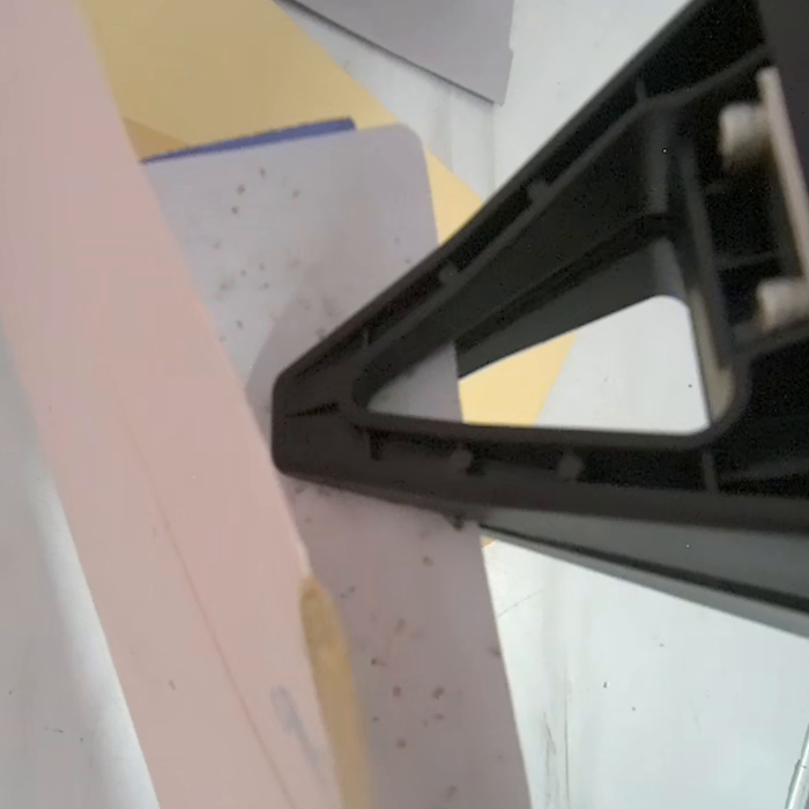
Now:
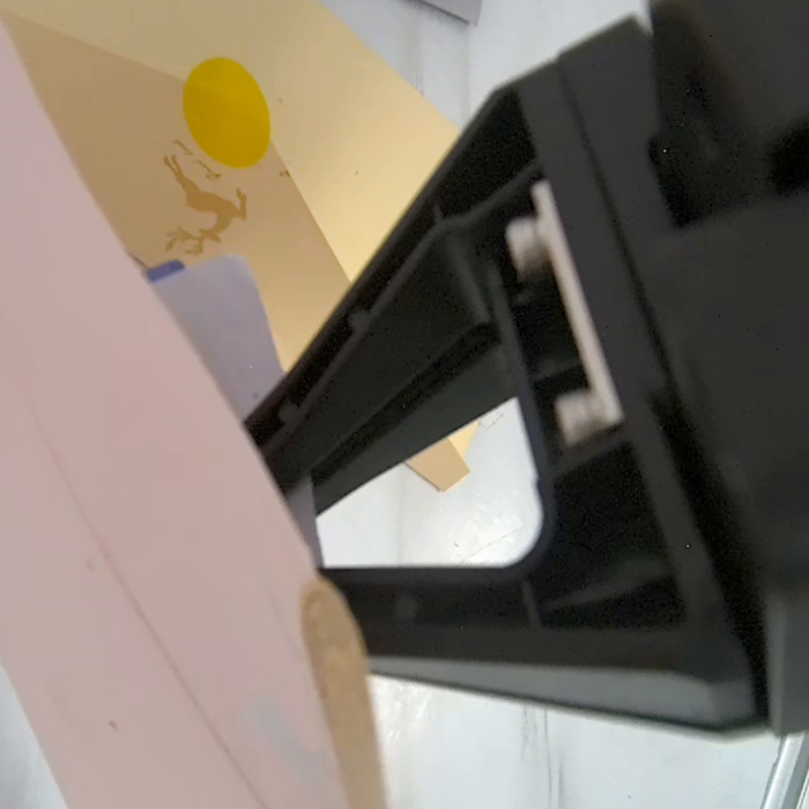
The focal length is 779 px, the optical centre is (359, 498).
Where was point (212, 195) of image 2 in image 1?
hidden
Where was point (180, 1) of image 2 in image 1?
[228, 81]
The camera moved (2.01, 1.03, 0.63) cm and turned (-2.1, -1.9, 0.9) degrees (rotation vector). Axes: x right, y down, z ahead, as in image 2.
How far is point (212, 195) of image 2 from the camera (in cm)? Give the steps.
In image 1: hidden, so can't triangulate
Depth ≈ 24.2 cm
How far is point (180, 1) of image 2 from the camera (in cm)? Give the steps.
In image 1: (228, 81)
Lens distortion: small, but non-square pixels can throw off triangulation
Depth ≈ 24.5 cm
